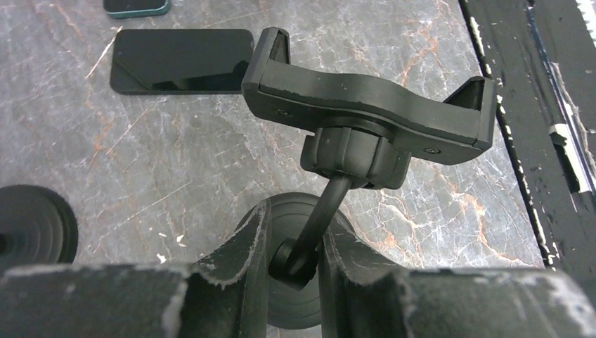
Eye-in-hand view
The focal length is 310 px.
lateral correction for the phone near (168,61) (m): left: 0.14
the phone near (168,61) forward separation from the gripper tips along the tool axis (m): 0.21
